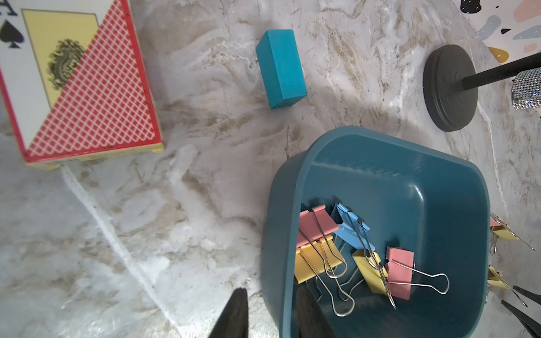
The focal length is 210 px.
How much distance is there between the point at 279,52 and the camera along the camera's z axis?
16.6cm

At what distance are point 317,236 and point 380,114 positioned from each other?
165mm

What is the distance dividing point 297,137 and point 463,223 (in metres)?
0.211

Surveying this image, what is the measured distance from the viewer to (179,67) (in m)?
0.158

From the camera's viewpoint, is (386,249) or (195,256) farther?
(386,249)

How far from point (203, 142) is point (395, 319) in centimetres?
24.3

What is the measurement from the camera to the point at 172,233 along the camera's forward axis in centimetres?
15.1

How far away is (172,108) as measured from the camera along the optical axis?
0.508 feet

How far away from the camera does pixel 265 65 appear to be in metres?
0.178

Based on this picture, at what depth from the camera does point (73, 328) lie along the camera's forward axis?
4.93 inches

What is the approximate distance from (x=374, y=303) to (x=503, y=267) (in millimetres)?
359

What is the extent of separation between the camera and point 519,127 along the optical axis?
42.0cm

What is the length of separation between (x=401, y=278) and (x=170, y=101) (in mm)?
280

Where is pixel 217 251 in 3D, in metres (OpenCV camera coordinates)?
(-0.043, 0.062, 0.163)

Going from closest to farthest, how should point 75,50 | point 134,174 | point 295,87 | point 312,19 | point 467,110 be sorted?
1. point 75,50
2. point 134,174
3. point 295,87
4. point 312,19
5. point 467,110

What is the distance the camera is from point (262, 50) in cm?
17.7

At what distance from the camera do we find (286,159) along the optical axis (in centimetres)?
19.3

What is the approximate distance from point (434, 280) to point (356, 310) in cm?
11.4

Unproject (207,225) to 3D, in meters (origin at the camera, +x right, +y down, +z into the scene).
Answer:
(-0.049, 0.042, 0.161)

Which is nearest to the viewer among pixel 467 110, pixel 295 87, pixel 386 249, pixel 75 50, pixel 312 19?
pixel 75 50

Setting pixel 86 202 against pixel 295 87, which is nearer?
pixel 86 202

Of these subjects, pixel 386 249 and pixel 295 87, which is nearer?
pixel 295 87

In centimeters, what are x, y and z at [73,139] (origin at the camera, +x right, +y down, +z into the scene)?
(-10.8, -1.5, 11.5)
